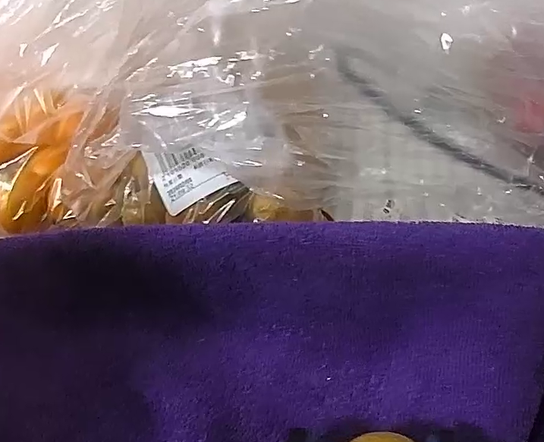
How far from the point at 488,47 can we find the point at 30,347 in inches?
7.37

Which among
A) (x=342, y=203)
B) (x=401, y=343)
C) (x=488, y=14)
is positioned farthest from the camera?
(x=342, y=203)

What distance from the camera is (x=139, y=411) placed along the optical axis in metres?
0.139

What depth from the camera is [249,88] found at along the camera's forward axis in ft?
0.496

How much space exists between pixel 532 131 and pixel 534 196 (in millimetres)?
25

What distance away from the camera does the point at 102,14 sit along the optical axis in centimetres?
19.5

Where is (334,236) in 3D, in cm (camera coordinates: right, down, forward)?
(1.8, 0.4, 13.2)

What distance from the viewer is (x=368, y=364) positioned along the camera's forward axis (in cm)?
13.0

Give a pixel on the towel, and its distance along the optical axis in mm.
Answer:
(210,340), 148 mm

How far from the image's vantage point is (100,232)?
0.156 m

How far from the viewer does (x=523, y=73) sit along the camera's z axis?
0.111 meters

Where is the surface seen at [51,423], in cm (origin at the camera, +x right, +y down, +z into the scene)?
(-8.2, 6.5, 14.3)

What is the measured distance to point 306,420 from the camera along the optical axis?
0.125 metres

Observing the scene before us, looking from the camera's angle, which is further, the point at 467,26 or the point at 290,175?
the point at 290,175

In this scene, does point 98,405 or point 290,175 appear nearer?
point 98,405

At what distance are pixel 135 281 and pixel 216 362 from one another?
39 millimetres

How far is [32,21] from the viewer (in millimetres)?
202

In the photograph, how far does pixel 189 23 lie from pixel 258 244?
0.276 feet
